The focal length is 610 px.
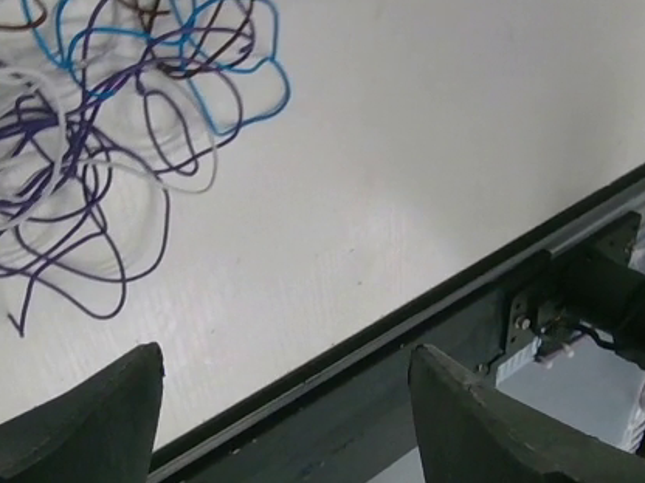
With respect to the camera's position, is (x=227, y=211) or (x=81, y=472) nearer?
(x=81, y=472)

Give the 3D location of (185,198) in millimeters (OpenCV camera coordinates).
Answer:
(-67, -20, 294)

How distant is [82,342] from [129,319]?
2.5 cm

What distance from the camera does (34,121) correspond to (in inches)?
9.31

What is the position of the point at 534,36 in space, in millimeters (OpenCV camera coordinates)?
(137, -133, 412)

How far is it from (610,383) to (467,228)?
1.561 ft

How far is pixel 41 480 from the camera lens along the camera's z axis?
7.4 cm

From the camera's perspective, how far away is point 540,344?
61.5 cm

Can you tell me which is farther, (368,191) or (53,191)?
(368,191)

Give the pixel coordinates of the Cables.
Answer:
(87,137)

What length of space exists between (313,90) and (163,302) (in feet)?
0.438

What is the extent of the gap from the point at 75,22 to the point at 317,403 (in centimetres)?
28.9

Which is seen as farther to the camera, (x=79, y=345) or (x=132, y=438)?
(x=79, y=345)

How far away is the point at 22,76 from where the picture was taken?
0.749 feet

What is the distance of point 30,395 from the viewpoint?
0.921 feet

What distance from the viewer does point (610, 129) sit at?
1.730 feet

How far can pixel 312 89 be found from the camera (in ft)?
1.038

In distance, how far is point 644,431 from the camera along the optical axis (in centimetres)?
101.8
